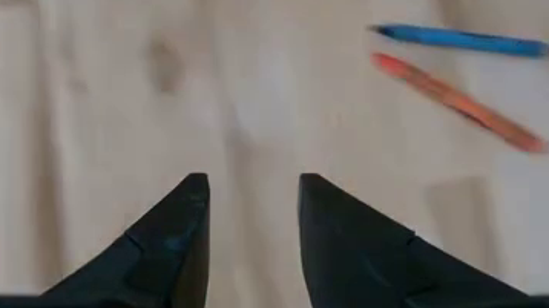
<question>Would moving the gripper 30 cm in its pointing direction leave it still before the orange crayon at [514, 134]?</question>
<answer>no</answer>
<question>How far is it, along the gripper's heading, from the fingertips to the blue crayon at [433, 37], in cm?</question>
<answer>17.1</answer>
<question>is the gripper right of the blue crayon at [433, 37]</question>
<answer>no</answer>
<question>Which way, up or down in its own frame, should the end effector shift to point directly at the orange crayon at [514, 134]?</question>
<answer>down</answer>
